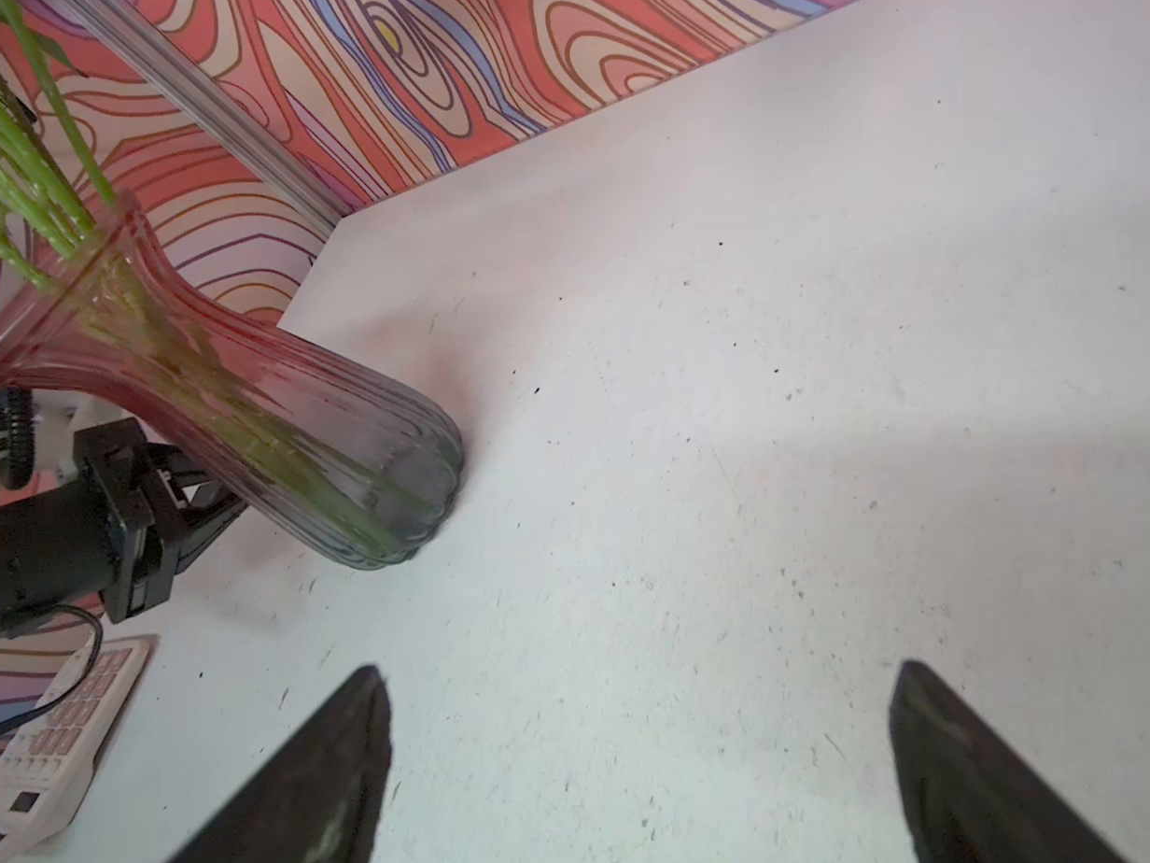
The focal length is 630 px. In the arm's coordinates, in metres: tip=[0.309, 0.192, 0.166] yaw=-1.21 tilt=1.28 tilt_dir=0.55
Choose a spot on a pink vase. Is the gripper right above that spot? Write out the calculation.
Pink vase: at (331, 445)
Spot straight below the gripper: (888, 833)
Error right in the picture ≈ -0.221 m
Error up in the picture ≈ 0.164 m
Picture right, in the arm's axes = (cos(yaw), sin(yaw)) = (cos(-1.21), sin(-1.21)) = (0.353, -0.936)
Picture up, in the arm's axes = (-sin(yaw), cos(yaw)) = (0.936, 0.353)
Move = error right × picture right + error up × picture up = -0.221 × (0.353, -0.936) + 0.164 × (0.936, 0.353) = (0.075, 0.265) m
New position = tip + move = (0.309, 0.192) + (0.075, 0.265) = (0.384, 0.457) m
Length of the move = √(0.075² + 0.265²) = 0.275 m
Lined up (within 0.02 m)? 0.275 ≥ 0.02, so no
